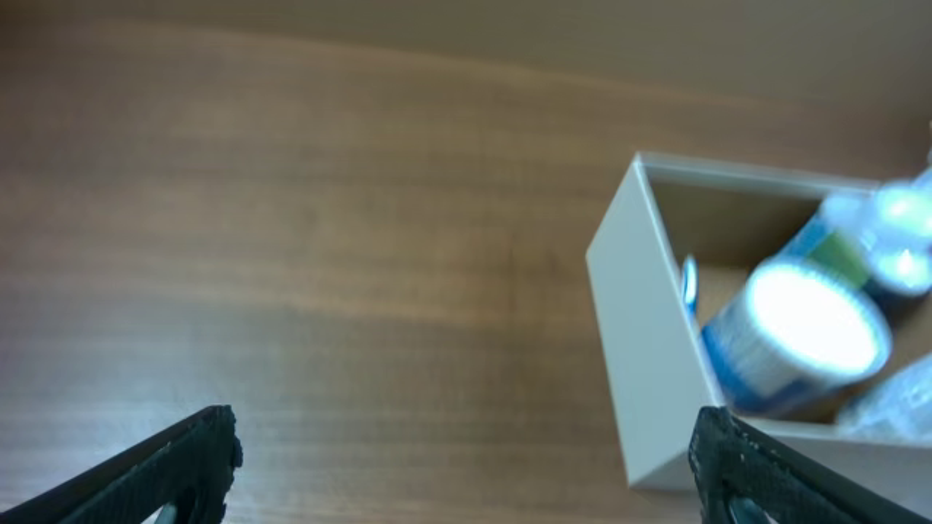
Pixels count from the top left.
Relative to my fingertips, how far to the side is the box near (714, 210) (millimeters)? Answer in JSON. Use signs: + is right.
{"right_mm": 184}

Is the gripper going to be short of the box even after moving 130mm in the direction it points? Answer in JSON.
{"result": true}

